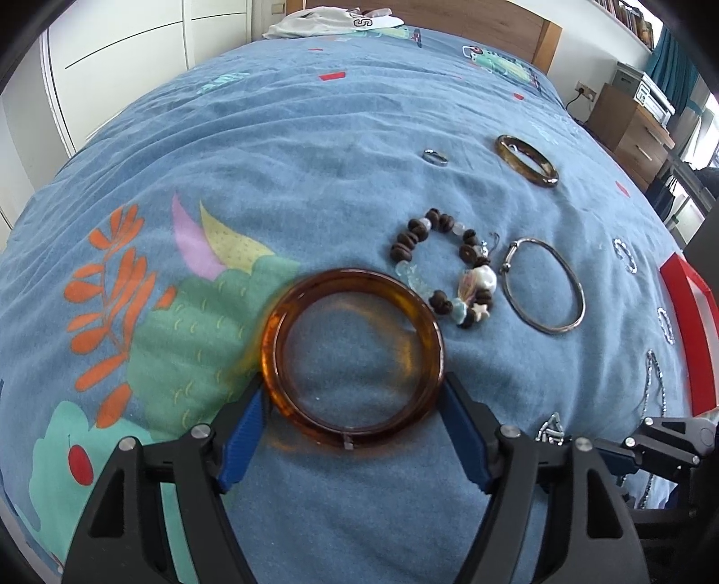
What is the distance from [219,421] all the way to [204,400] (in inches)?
1.09

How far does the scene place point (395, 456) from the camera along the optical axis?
0.10m

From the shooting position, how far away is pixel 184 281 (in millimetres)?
119

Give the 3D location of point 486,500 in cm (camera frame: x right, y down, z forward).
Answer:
(5.6, 8.5, 8.6)

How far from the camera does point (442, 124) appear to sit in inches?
8.70

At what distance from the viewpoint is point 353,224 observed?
141 mm

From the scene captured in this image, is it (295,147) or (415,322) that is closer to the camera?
(415,322)

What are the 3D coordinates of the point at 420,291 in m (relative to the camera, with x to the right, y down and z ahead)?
(0.030, -0.005, 0.127)

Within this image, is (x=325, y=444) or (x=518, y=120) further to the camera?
(x=518, y=120)

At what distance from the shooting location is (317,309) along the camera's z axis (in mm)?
119

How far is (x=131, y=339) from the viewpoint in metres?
0.10

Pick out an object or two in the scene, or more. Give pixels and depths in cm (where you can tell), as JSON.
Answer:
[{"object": "silver bangle", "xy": [545, 285]}, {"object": "blue blanket", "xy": [314, 148], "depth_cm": 17.3}, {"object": "small ring", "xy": [435, 157]}, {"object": "beaded bracelet", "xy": [446, 264]}, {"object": "amber bangle", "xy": [287, 340]}, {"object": "wooden cabinet", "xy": [629, 125]}]

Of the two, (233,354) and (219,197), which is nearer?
(233,354)

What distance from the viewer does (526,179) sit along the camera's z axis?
19.3cm

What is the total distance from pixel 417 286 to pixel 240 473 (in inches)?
4.21

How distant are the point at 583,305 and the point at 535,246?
0.172 ft

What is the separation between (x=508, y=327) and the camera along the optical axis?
127 mm

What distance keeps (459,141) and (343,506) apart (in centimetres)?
27.0
